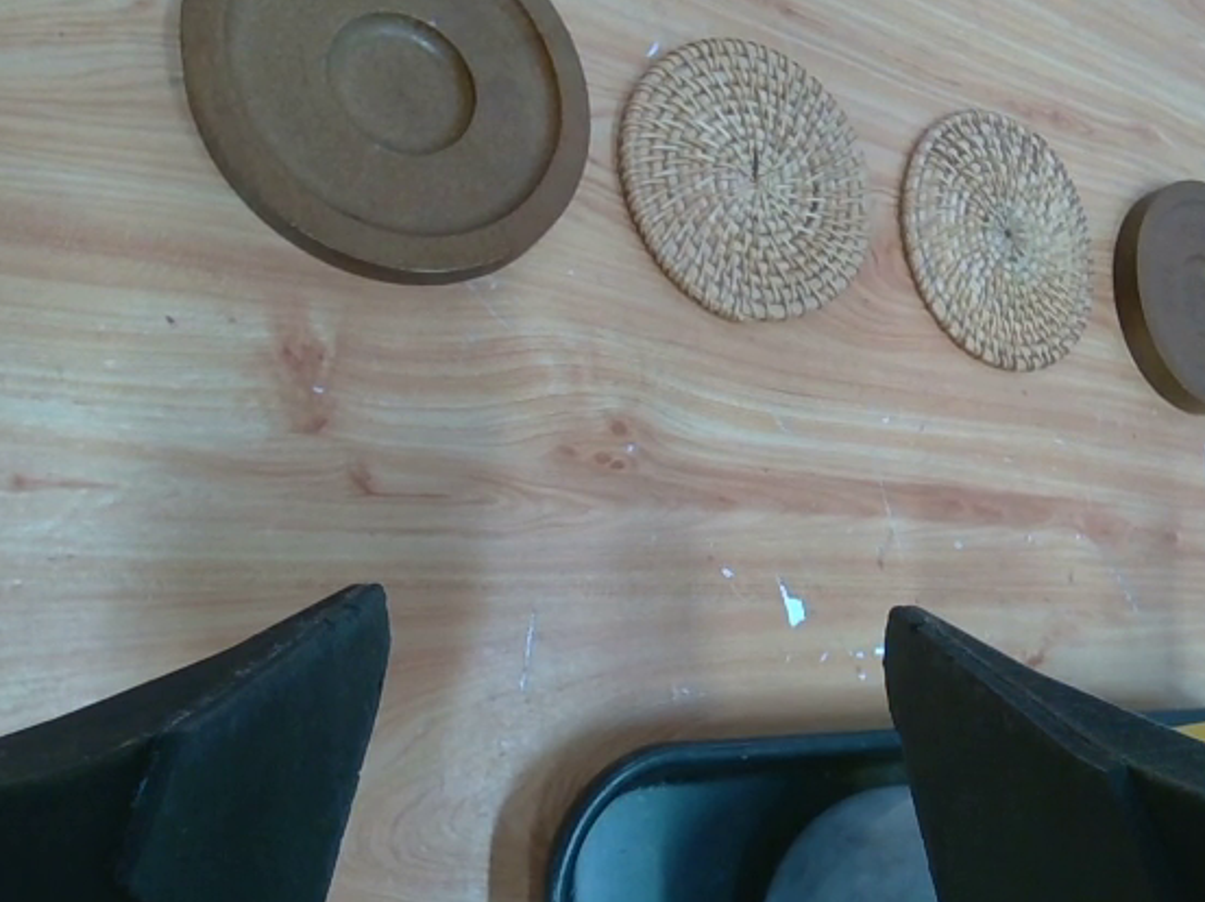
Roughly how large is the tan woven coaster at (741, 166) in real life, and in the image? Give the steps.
Actual size ≈ 9.8 cm
Edge pixels: (743, 42), (743, 319)
Size in the image = 319 − 42 = 277 px
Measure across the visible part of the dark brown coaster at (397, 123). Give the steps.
Actual size ≈ 10.6 cm
Edge pixels: (201, 131), (587, 131)
Size in the image = 587 − 201 = 386 px
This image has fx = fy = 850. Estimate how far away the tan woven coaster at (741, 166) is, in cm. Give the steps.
Depth = focal length × actual size ÷ size in the image = 850 × 9.8 ÷ 277 = 30.1 cm
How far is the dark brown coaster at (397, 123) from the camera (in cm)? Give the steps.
Depth = focal length × actual size ÷ size in the image = 850 × 10.6 ÷ 386 = 23.3 cm
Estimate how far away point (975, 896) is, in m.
0.107
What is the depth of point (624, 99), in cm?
27.4
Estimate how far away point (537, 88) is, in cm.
25.1
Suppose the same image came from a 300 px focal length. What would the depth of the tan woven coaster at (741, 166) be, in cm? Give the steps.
Depth = focal length × actual size ÷ size in the image = 300 × 9.8 ÷ 277 = 10.6 cm
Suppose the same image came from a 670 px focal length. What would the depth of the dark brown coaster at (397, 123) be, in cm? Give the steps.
Depth = focal length × actual size ÷ size in the image = 670 × 10.6 ÷ 386 = 18.4 cm
